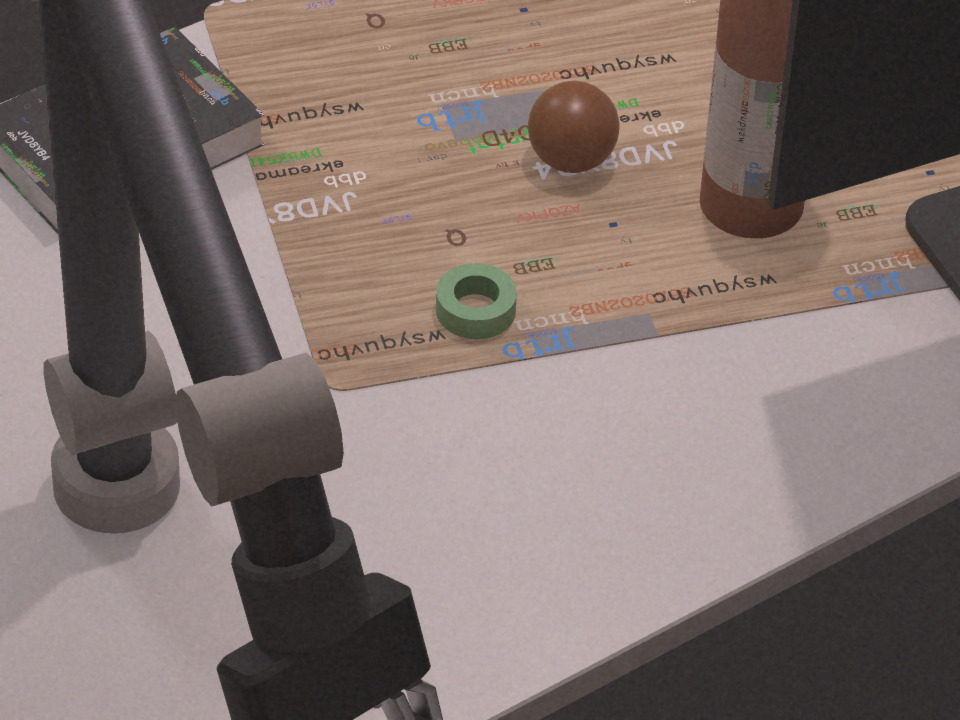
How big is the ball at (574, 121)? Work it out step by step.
True span ~ 6.6 cm
Opposite edges: (574, 81), (574, 172)
Span in the image = 172 - 81 = 91 px
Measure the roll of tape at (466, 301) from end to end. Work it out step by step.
True span ~ 5.6 cm
Opposite edges: (436, 301), (516, 301)
Span in the image = 516 - 436 = 80 px
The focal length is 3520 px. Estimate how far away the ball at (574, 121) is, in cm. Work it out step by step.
Distance = focal length * true span / span in the image = 3520 * 6.6 / 91 = 255.3 cm
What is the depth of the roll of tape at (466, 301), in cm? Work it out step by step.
Distance = focal length * true span / span in the image = 3520 * 5.6 / 80 = 246.4 cm
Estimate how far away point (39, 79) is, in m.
3.616
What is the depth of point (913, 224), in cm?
253.3
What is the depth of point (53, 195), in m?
2.497
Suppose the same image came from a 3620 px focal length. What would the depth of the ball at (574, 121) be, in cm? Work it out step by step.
Distance = focal length * true span / span in the image = 3620 * 6.6 / 91 = 262.5 cm
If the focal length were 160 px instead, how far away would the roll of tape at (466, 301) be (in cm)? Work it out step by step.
Distance = focal length * true span / span in the image = 160 * 5.6 / 80 = 11.2 cm
